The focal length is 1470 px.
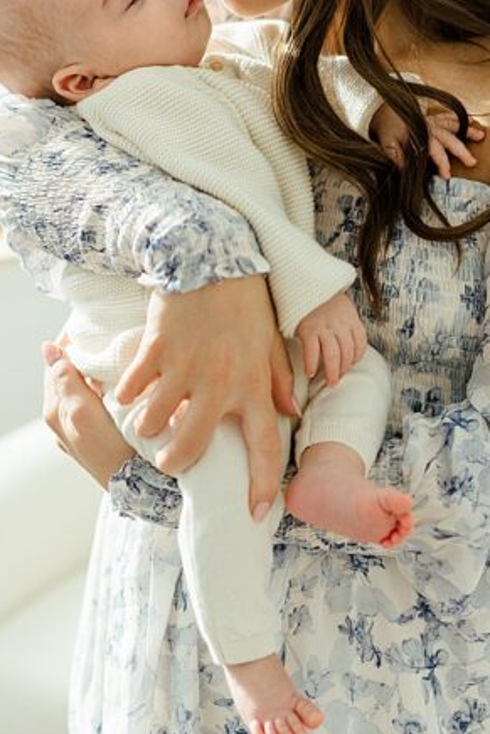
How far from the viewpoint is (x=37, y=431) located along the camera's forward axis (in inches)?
89.0

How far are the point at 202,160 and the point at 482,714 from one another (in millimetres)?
453

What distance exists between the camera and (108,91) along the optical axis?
1.04m

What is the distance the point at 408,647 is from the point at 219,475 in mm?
212

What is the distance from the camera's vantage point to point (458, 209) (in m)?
1.04

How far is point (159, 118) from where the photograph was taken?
1.03 metres

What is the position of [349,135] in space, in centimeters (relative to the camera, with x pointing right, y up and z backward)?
(8, 17, -104)

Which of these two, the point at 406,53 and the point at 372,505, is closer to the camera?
the point at 372,505

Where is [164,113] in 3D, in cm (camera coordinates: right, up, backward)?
(-6, 18, -103)

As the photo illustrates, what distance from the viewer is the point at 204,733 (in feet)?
3.71

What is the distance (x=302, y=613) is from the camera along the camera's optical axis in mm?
1093

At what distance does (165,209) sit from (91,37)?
0.20m

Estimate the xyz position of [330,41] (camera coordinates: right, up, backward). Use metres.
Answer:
(0.07, 0.25, -1.12)

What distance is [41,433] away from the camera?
224 centimetres

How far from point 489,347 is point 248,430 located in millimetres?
173

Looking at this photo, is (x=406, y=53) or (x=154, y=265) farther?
(x=406, y=53)

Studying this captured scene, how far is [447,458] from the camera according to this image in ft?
3.23

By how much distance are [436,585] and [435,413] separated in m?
0.12

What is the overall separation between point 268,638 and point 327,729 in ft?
0.46

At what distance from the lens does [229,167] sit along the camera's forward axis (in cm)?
101
